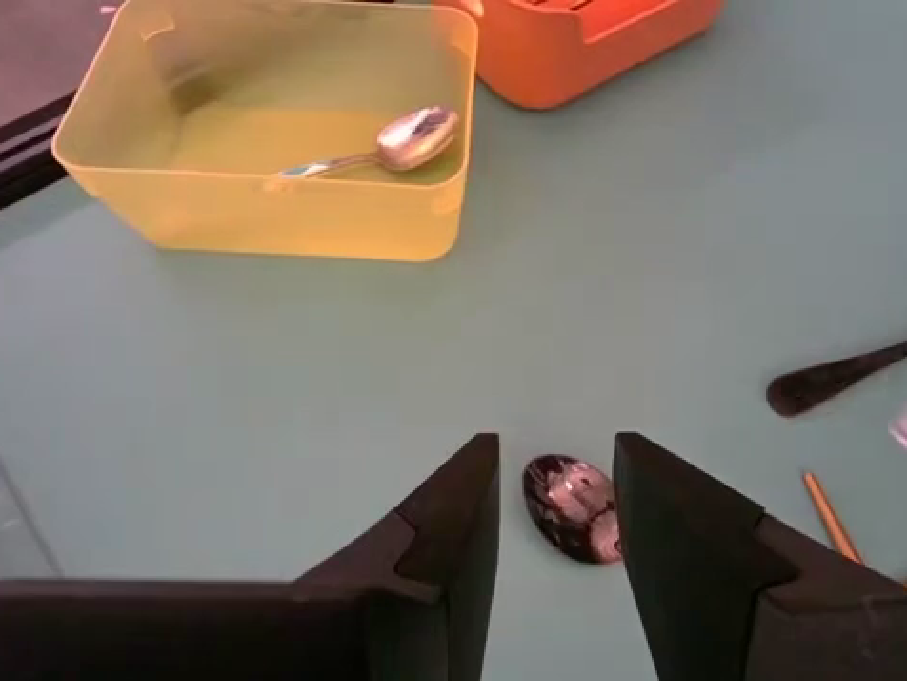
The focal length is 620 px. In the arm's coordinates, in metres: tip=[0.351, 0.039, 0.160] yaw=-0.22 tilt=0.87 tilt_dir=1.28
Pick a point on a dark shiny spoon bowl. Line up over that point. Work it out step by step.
Dark shiny spoon bowl: at (572, 510)
Where the gripper would land: (491, 595)
Gap right in the picture: about 0.032 m
Gap up in the picture: about 0.031 m
Picture right, in the arm's axes = (cos(yaw), sin(yaw)) = (cos(-0.22), sin(-0.22)) = (0.976, -0.218)
Picture up, in the arm's axes = (-sin(yaw), cos(yaw)) = (0.218, 0.976)
Move = gap right * picture right + gap up * picture up = 0.032 * (0.976, -0.218) + 0.031 * (0.218, 0.976) = (0.038, 0.023) m
Target = tip + move = (0.351, 0.039) + (0.038, 0.023) = (0.389, 0.062) m
Length of the move = sqrt(0.038^2 + 0.023^2) = 0.044 m
Lined up before moving (within 0.02 m)? 0.044 >= 0.02, so no
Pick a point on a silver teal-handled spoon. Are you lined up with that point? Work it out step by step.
Silver teal-handled spoon: at (382, 149)
Where the gripper would land: (491, 595)
Gap right in the picture: about -0.062 m
Gap up in the picture: about 0.228 m
Picture right, in the arm's axes = (cos(yaw), sin(yaw)) = (cos(-0.22), sin(-0.22)) = (0.976, -0.218)
Picture up, in the arm's axes = (-sin(yaw), cos(yaw)) = (0.218, 0.976)
Move = gap right * picture right + gap up * picture up = -0.062 * (0.976, -0.218) + 0.228 * (0.218, 0.976) = (-0.011, 0.236) m
Target = tip + move = (0.351, 0.039) + (-0.011, 0.236) = (0.340, 0.275) m
Length of the move = sqrt((-0.011)^2 + 0.236^2) = 0.236 m
Lined up (within 0.02 m)? 0.236 >= 0.02, so no
